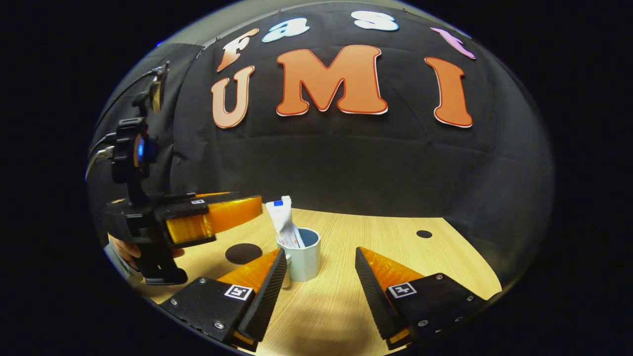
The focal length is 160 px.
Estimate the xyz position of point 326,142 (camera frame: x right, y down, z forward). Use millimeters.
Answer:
(28, -145, 501)

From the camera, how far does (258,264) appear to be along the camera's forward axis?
4.26 inches

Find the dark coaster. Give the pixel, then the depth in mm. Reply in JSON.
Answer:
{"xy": [243, 253], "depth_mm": 325}

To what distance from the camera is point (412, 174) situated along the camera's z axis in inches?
17.74

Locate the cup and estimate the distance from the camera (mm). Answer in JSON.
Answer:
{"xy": [303, 256], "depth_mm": 230}

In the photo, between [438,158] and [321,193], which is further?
[321,193]

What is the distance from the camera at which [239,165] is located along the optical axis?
65.7 centimetres

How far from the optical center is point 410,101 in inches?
14.14

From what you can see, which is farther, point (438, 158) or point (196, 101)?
point (196, 101)

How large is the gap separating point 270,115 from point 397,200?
1.878 feet

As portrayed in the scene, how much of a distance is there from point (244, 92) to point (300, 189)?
52.6cm

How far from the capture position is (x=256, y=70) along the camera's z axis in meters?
0.453

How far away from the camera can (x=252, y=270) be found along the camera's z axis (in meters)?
0.098

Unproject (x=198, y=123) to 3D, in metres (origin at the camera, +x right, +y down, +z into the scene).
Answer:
(-0.586, -0.327, 0.562)

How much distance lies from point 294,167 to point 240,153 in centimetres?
27.8

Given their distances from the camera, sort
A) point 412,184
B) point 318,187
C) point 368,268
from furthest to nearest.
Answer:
point 318,187, point 412,184, point 368,268

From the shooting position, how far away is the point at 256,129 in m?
0.559

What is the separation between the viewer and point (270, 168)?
0.610 m

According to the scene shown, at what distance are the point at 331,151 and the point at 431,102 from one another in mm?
389
